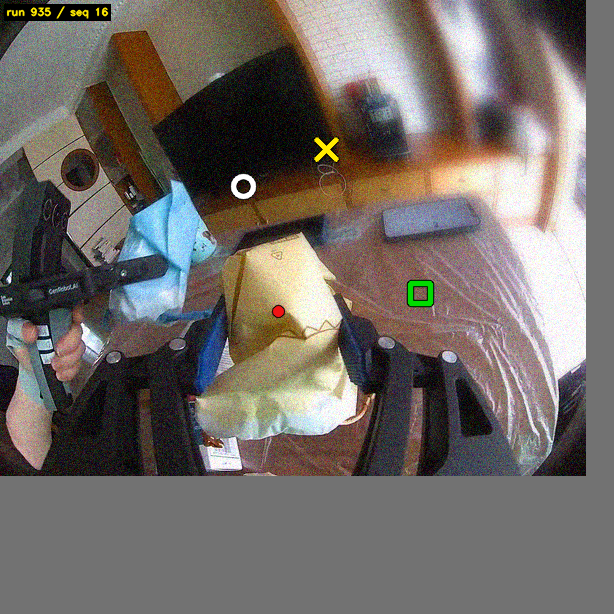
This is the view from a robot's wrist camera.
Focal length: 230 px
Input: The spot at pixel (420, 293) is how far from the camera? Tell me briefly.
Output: About 19.3 centimeters.
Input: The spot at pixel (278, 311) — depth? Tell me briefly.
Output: About 8.7 centimeters from the camera.
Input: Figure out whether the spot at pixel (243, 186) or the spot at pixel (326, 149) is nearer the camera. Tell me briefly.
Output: The spot at pixel (326, 149) sits closer.
